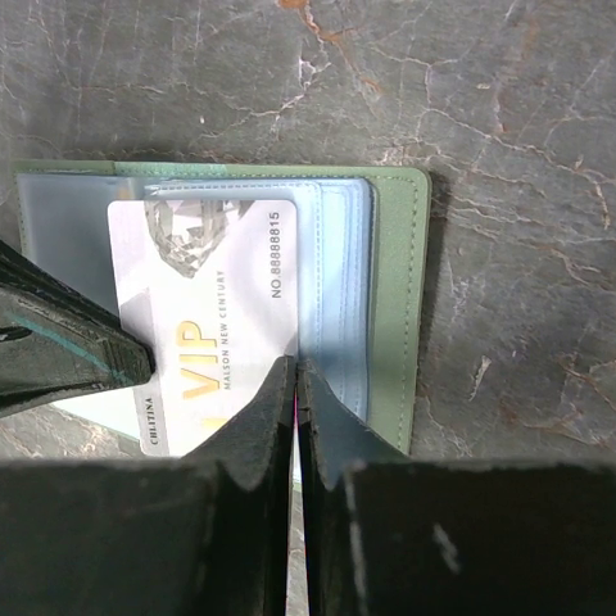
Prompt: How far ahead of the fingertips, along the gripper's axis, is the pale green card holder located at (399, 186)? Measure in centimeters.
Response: Approximately 2.9 cm.

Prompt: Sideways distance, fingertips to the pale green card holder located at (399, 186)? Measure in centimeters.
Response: 2.9 cm right or so.

